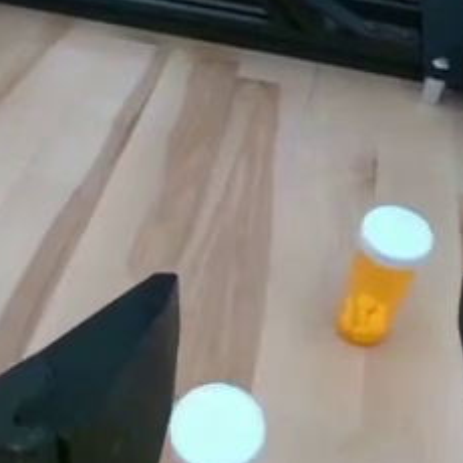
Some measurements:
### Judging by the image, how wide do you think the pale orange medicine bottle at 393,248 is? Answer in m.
0.022

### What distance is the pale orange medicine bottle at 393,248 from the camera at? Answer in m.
0.235

